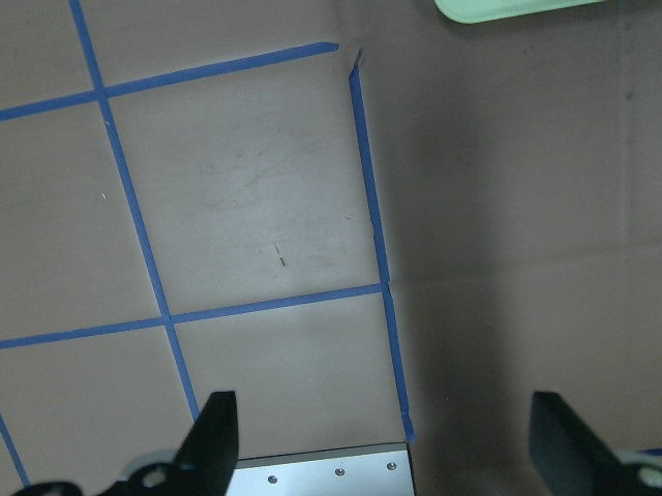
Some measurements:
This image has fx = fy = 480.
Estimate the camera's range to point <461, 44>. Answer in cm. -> That's 43.8 cm.
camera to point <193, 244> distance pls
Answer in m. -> The depth is 0.502 m.
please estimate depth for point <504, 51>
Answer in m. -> Maybe 0.438 m.
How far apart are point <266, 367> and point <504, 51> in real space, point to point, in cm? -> Just about 40.5 cm.
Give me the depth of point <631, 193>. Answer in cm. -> It's 46.6 cm away.
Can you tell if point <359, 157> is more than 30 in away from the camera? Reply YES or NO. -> NO
